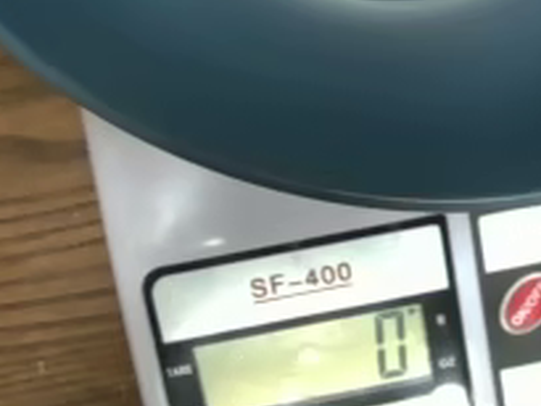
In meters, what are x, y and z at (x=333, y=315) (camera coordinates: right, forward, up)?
(0.015, 0.192, -0.025)

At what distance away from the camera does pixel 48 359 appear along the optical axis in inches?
8.42

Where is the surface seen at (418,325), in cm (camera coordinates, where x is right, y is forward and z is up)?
(3.4, 19.3, -2.8)

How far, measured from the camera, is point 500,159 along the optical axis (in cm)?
12.2

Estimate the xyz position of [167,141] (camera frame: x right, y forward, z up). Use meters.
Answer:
(-0.012, 0.107, 0.008)

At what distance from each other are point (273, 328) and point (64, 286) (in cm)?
5.4

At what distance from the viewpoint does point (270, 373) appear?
0.639 feet

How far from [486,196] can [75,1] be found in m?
0.069

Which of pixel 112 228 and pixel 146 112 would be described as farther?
pixel 112 228

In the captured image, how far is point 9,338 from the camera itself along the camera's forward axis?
0.214 meters

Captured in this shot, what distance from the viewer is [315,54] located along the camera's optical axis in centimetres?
16.4

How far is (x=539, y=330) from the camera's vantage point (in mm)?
193

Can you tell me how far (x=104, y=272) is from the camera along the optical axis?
0.696 feet

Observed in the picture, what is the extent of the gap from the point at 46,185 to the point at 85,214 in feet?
0.038

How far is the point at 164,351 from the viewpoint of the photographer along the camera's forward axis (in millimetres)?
194

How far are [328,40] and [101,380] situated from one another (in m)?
0.102

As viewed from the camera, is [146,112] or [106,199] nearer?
[146,112]

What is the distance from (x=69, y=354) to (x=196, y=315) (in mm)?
40

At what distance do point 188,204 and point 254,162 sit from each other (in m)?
0.080

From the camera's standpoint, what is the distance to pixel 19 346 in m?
0.214
